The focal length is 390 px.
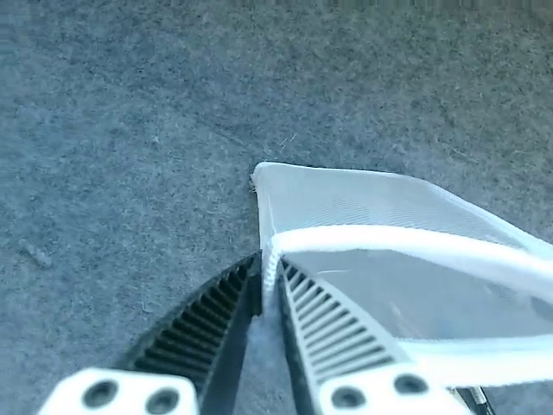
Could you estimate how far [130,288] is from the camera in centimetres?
29.7

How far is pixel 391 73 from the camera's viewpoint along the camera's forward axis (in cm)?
33.5

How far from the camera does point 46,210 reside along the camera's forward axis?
0.302 meters

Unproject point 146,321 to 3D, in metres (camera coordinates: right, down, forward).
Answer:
(-0.099, 0.084, 0.294)

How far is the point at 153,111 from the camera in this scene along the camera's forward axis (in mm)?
319

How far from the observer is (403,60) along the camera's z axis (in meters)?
0.337

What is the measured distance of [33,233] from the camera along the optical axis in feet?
0.979

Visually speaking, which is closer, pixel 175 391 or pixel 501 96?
pixel 175 391

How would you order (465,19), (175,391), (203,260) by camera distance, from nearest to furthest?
1. (175,391)
2. (203,260)
3. (465,19)

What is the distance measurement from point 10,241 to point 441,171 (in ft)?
1.129

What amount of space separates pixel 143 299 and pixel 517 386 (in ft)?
0.970

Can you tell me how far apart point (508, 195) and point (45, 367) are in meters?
0.384

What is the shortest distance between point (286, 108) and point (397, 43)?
0.114m

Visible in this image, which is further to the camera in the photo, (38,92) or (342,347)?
(38,92)

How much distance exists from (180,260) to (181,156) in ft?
0.274

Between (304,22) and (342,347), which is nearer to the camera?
(342,347)

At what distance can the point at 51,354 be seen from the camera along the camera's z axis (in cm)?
28.6

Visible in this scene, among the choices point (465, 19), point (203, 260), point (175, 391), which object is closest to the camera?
point (175, 391)

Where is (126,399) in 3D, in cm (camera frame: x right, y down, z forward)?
(-2.7, 3.4, 7.0)

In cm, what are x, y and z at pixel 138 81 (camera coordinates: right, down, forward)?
(-11.5, -10.4, 32.2)

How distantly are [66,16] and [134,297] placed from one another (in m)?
0.240

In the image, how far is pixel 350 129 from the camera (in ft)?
1.069

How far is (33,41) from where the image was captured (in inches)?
12.67
